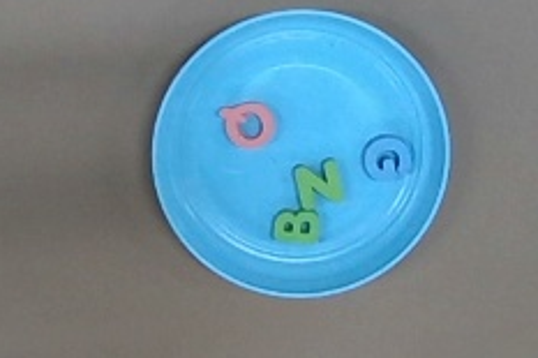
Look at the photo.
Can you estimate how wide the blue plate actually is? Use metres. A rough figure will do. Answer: 0.20
